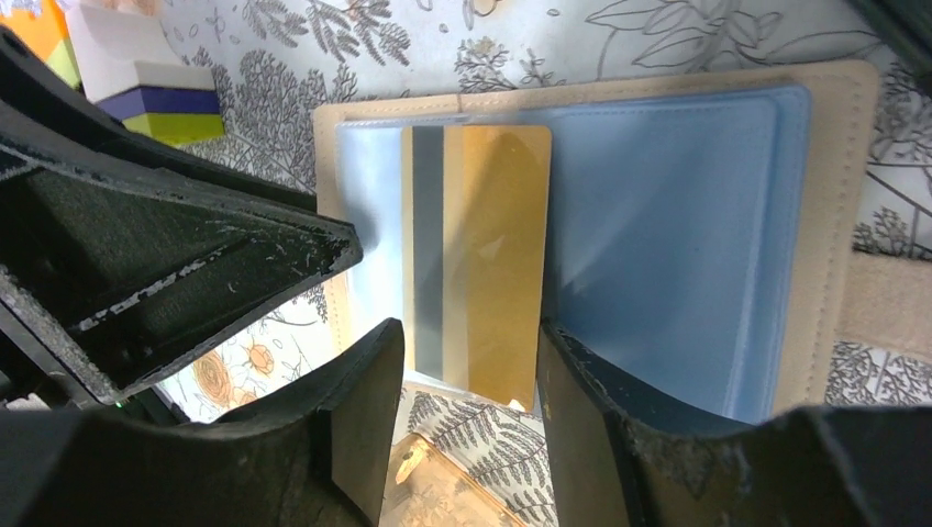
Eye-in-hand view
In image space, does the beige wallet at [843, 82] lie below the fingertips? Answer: no
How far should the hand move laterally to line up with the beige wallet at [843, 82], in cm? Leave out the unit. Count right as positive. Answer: 8.2
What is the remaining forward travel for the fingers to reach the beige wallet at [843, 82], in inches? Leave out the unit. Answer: 0.6
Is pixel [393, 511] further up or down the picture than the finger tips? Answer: down
